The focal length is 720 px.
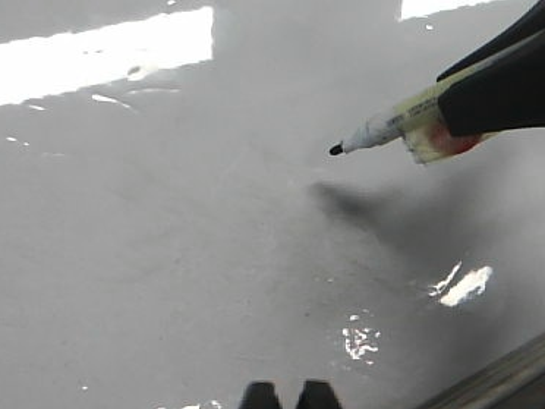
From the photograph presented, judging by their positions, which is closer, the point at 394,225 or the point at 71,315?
the point at 71,315

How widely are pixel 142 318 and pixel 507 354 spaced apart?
0.705 ft

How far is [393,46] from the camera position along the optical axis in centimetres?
44.5

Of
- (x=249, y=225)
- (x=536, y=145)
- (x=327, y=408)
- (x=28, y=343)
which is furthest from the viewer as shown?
(x=536, y=145)

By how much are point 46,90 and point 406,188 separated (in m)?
0.20

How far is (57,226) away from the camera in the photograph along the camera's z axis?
0.32m

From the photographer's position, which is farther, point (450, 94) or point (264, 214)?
point (264, 214)

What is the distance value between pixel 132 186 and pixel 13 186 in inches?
2.03

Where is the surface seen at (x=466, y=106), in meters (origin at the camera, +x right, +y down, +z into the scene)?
(0.090, -0.045, 0.335)

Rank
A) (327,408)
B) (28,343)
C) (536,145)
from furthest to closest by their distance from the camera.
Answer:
(536,145), (28,343), (327,408)

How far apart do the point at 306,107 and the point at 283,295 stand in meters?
0.11

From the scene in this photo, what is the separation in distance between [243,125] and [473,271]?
161 millimetres

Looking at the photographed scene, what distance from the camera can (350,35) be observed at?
431 mm

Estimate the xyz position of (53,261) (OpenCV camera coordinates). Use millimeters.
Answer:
(-93, 24, 310)

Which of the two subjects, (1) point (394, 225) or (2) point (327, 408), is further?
(1) point (394, 225)

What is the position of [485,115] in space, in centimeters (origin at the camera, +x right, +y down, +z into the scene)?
(9.9, -4.1, 33.4)

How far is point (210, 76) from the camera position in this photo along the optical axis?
0.38m

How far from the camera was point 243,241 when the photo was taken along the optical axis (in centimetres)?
35.5

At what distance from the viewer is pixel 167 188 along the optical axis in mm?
345

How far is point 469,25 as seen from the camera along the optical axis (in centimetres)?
48.2

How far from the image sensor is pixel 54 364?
298 millimetres

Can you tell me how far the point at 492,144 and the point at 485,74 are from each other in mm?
142

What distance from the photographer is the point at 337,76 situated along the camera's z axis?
1.367ft
